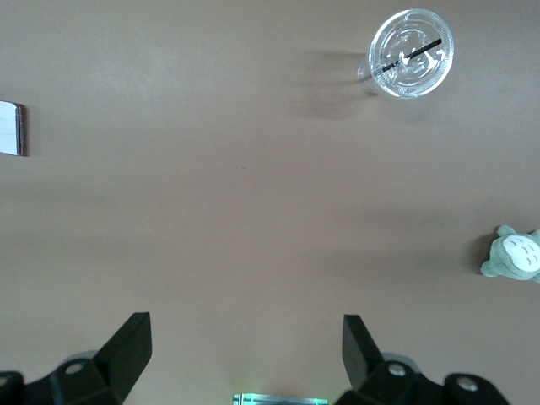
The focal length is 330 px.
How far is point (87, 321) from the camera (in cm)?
63.7
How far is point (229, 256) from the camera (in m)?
0.60
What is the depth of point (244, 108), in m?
0.54
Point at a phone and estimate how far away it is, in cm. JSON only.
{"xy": [9, 128], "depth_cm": 53.2}
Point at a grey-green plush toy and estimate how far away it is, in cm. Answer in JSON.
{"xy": [514, 256], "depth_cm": 52.5}
